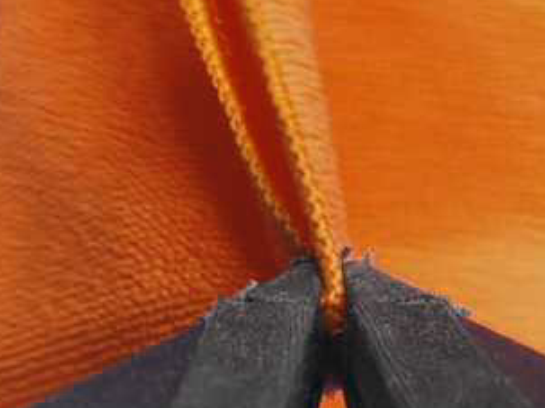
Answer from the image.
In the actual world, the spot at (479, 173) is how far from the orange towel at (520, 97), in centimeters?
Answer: 2.0 centimeters
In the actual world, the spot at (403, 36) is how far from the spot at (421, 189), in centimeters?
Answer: 3.6 centimeters
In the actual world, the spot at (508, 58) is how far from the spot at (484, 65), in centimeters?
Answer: 0.5 centimeters
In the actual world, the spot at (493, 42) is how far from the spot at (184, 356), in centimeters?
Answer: 16.2 centimeters
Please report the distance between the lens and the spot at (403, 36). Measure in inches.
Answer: 9.8 inches
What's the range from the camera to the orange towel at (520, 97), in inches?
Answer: 9.5 inches
